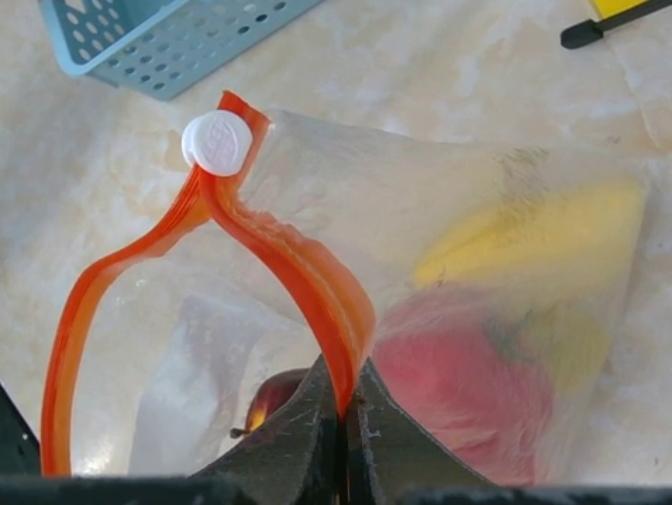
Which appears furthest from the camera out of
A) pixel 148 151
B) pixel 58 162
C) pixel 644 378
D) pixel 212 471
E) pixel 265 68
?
pixel 58 162

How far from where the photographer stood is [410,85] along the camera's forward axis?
39.6cm

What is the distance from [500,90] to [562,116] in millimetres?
41

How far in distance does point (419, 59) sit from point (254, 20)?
112 millimetres

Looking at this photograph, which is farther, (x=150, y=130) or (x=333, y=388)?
(x=150, y=130)

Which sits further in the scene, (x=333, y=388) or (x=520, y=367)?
(x=520, y=367)

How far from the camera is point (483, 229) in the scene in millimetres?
354

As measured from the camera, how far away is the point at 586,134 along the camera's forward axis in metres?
0.351

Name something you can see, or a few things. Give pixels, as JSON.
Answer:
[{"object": "zipper", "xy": [292, 267]}, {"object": "bag", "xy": [441, 217]}]

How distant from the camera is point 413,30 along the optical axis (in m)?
0.399

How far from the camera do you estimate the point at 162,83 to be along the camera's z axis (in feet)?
1.420

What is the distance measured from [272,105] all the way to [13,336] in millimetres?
285

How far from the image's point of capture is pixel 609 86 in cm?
34.9

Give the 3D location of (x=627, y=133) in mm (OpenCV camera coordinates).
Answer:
(166, -68, 342)

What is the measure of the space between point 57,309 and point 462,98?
1.137ft

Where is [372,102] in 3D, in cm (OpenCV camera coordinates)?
(2.4, -9.8, 40.4)

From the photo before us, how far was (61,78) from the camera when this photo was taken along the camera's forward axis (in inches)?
20.12

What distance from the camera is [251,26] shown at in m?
0.414
